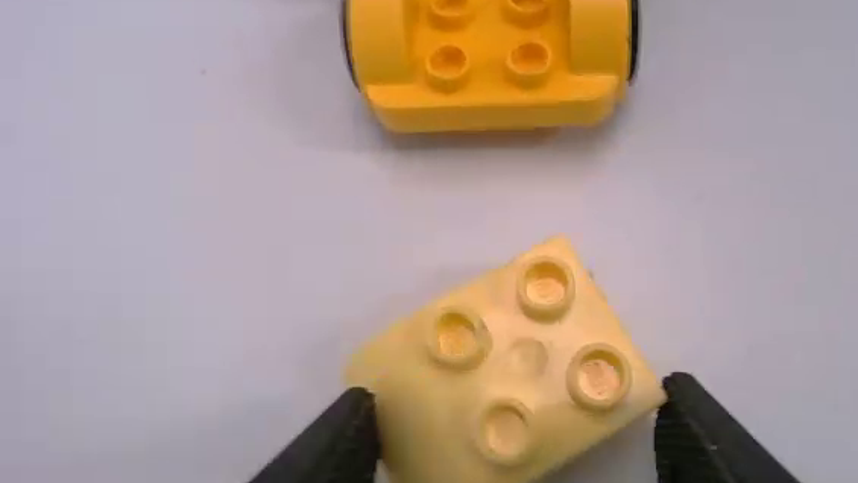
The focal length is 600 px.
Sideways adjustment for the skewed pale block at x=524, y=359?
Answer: Right by 0.4 centimetres
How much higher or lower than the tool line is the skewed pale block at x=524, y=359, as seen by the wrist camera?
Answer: Up by 0.8 centimetres
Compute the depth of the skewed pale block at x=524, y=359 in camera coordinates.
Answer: About 9.5 centimetres
